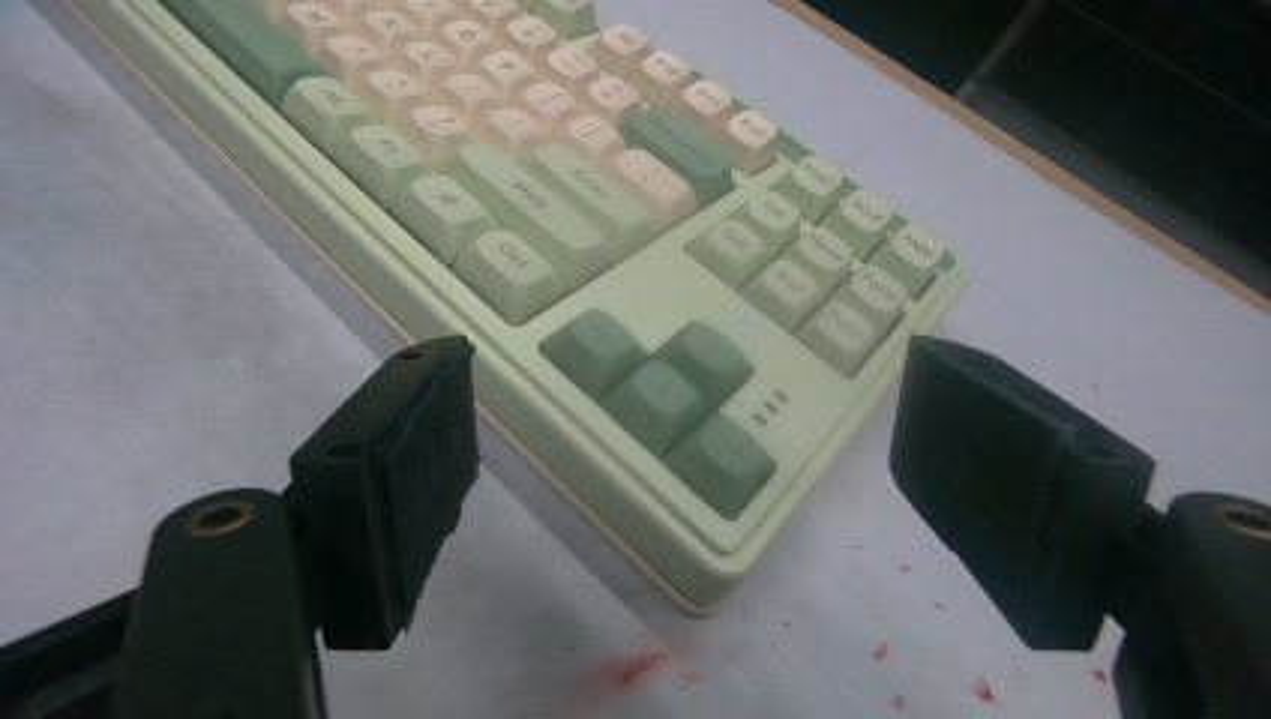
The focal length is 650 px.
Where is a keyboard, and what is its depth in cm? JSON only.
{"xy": [559, 202], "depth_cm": 17.2}
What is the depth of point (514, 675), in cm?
12.5
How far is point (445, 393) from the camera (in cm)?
8.6
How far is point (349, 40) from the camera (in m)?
0.189
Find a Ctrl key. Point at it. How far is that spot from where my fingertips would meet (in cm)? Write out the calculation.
Where the fingertips would meet: at (685, 397), depth: about 11.2 cm
Ctrl key: at (505, 271), depth: about 15.2 cm
Forward = object depth - fingertip depth = 15.2 - 11.2 = 4.0 cm
Right of the fingertips: about -3.9 cm
Down from the fingertips: about -2.7 cm
Total distance = sqrt(forward^2 + right^2 + down^2) = sqrt(4.0^2 + (-3.9)^2 + (-2.7)^2) = 6.2 cm
